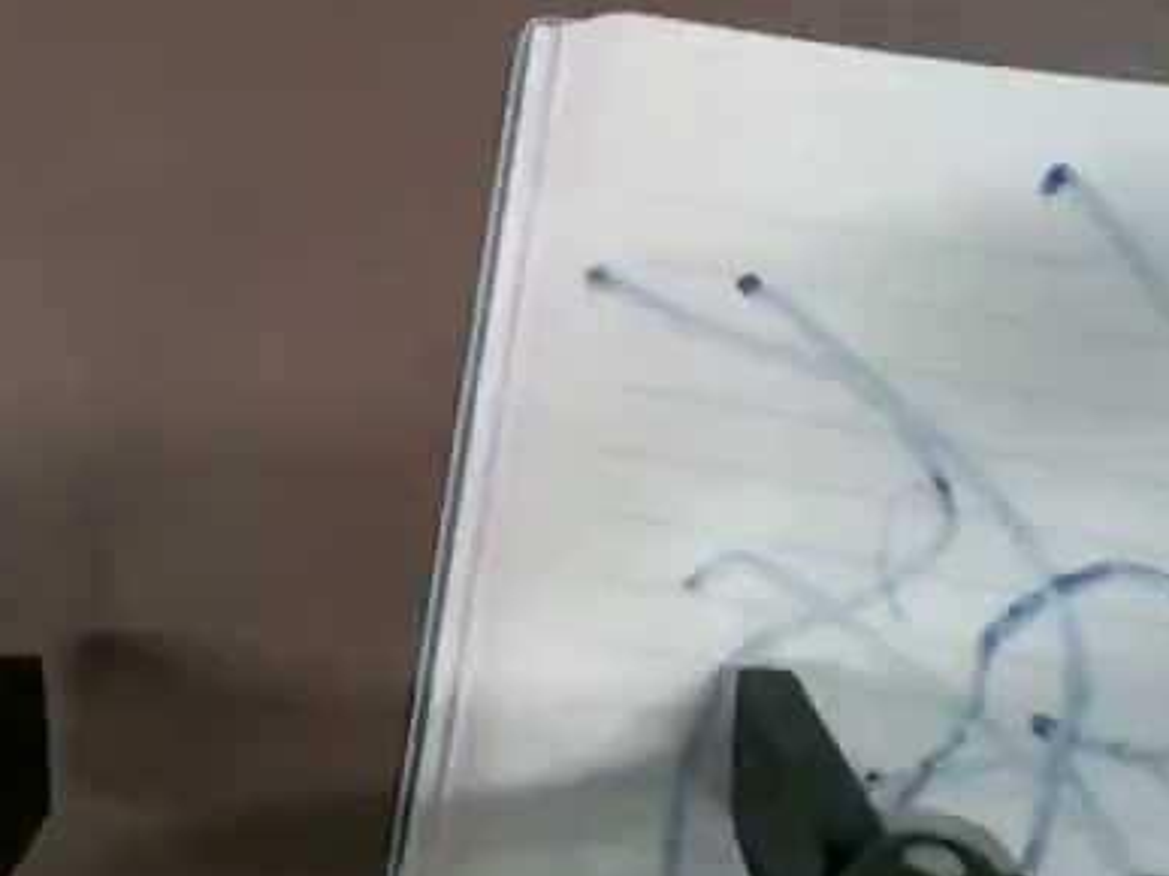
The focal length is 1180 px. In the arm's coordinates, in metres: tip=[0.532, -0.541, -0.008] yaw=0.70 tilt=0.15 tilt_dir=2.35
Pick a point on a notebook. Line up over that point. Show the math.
Notebook: at (980, 397)
Spot straight below the gripper: (396, 680)
Error right in the picture ≈ 0.073 m
Error up in the picture ≈ 0.038 m
Picture right, in the arm's axes = (cos(yaw), sin(yaw)) = (cos(0.70), sin(0.70)) = (0.765, 0.644)
Picture up, in the arm's axes = (-sin(yaw), cos(yaw)) = (-0.644, 0.765)
Move = error right × picture right + error up × picture up = 0.073 × (0.765, 0.644) + 0.038 × (-0.644, 0.765) = (0.031, 0.076) m
New position = tip + move = (0.532, -0.541) + (0.031, 0.076) = (0.563, -0.465) m
Length of the move = √(0.031² + 0.076²) = 0.082 m
Lined up already (within 0.02 m)? 0.082 ≥ 0.02, so no
